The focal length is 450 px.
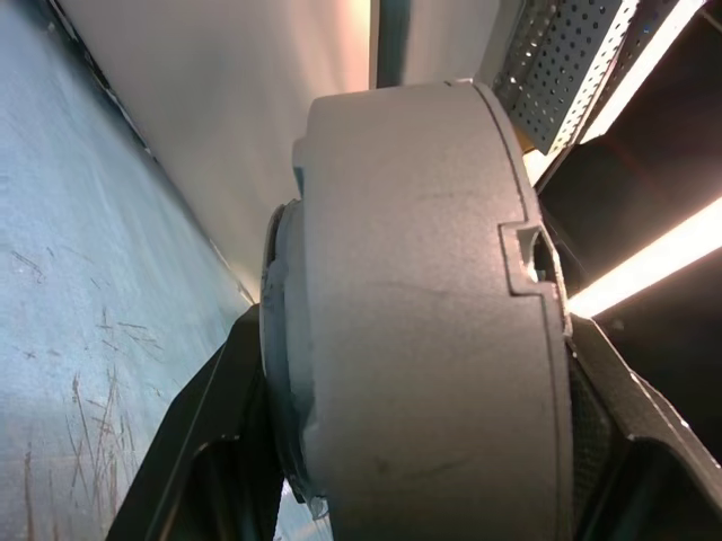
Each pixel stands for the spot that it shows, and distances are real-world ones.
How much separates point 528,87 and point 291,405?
82.9cm

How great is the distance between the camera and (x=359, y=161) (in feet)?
0.225

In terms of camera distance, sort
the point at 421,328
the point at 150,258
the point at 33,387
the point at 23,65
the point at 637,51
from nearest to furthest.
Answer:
the point at 421,328
the point at 33,387
the point at 23,65
the point at 150,258
the point at 637,51

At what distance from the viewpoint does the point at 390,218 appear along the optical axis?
0.064m

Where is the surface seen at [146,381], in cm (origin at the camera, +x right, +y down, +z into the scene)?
(-12.0, 6.1, 24.7)

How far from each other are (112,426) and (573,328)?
0.193 m

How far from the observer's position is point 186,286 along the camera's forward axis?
0.456 meters

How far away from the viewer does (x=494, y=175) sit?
0.067 meters

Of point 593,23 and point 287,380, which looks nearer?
point 287,380

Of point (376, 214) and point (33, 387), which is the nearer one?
point (376, 214)

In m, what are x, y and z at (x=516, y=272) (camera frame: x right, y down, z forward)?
(0.021, 0.000, 0.061)

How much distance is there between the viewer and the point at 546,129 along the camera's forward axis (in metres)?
0.787

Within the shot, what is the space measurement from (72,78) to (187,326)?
259mm

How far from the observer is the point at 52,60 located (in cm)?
37.4

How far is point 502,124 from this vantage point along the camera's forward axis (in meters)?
0.071

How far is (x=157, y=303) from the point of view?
0.335 m

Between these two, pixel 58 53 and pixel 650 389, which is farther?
pixel 58 53

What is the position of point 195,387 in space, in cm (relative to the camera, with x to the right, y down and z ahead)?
(-2.6, 1.8, 6.9)

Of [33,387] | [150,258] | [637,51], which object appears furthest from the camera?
[637,51]

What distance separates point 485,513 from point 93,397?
184mm

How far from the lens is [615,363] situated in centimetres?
7.0

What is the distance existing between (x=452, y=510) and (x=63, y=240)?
0.250 m

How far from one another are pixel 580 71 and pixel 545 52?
0.065m
